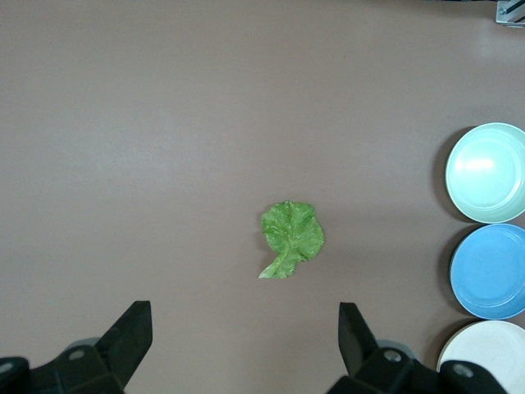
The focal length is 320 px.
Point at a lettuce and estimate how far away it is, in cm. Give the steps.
Position in the image: (291, 236)
Edges: (291, 274), (293, 202)
Size in pixels = √((293 - 291)² + (274 - 202)²) = 72 px
True size ≈ 14.2 cm
Distance from the camera = focal length · true size / size in pixels = 320 · 14.2 / 72 = 63.1 cm
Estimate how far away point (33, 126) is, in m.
0.593
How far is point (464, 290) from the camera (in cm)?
64.6
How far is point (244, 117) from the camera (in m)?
0.613
